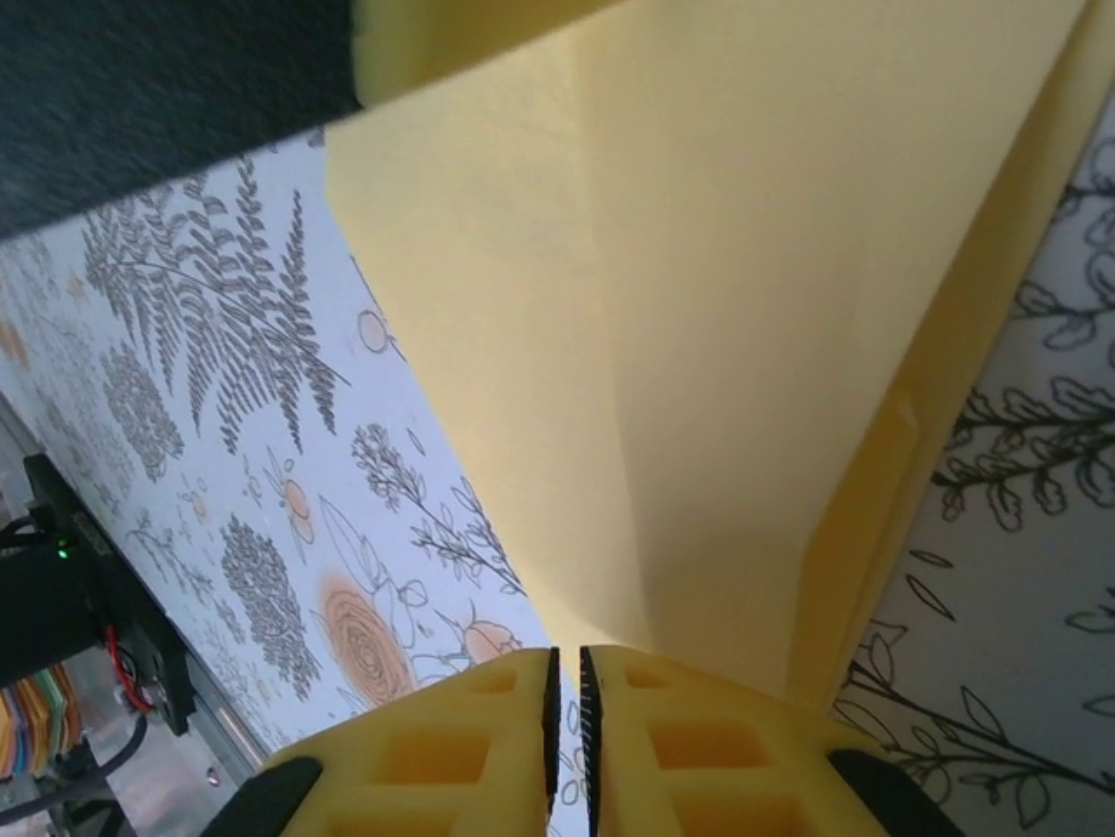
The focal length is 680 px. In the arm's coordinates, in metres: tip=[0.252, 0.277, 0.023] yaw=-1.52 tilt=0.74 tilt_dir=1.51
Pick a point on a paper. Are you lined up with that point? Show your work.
Paper: pixel (655, 243)
Where the gripper would land if it went straight down: (627, 632)
Offset right in the image ≈ 0.004 m
Offset up in the image ≈ 0.057 m
Image right, in the arm's axes = (cos(yaw), sin(yaw)) = (cos(-1.52), sin(-1.52)) = (0.051, -0.999)
Image up, in the arm's axes = (-sin(yaw), cos(yaw)) = (0.999, 0.051)
Move = offset right × image right + offset up × image up = 0.004 × (0.051, -0.999) + 0.057 × (0.999, 0.051) = (0.057, -0.001) m
Target = tip + move = (0.252, 0.277) + (0.057, -0.001) = (0.309, 0.276) m
Length of the move = √(0.057² + (-0.001)²) = 0.057 m
Lined up (within 0.02 m)? 0.057 ≥ 0.02, so no
